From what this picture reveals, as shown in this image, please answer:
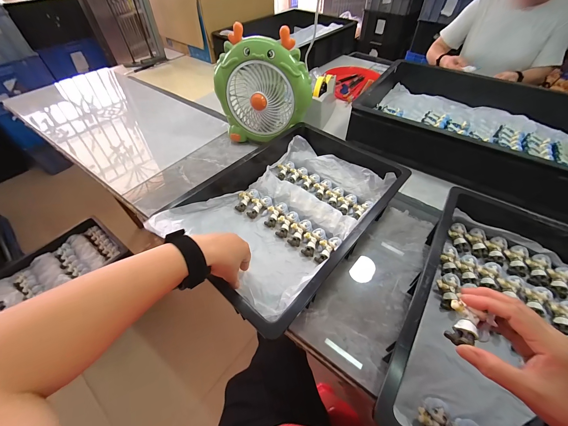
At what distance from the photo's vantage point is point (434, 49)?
1041 mm

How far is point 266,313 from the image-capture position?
0.369 m

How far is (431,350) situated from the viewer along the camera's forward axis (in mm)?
373

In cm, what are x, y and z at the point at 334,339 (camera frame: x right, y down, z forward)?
(8.2, 20.6, 39.7)

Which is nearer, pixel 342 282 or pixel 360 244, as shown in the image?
pixel 342 282

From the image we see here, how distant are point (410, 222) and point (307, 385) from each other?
0.441 metres

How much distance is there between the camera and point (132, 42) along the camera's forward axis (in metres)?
1.738

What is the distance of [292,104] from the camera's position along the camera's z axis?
62.0 centimetres

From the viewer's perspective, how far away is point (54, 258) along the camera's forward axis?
113.5 centimetres

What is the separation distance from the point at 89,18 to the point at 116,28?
14.6cm

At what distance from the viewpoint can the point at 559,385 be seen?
0.679 ft

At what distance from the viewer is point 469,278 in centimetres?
43.0

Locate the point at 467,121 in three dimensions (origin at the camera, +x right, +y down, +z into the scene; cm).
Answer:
(51.9, -25.9, 68.8)

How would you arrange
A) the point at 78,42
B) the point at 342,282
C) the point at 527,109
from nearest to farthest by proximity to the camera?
the point at 342,282 → the point at 527,109 → the point at 78,42

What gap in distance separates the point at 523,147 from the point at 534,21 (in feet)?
1.875

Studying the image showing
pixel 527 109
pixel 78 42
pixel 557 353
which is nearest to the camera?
pixel 557 353

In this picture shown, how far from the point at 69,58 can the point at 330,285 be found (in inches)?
93.56

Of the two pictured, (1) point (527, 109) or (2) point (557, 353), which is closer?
(2) point (557, 353)

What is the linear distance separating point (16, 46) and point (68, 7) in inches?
15.71

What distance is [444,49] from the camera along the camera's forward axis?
40.08 inches

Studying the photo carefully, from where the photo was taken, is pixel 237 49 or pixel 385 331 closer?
pixel 385 331

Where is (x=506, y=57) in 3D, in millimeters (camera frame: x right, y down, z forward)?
(812, -567, 887)

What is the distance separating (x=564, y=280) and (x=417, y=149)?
1.264ft
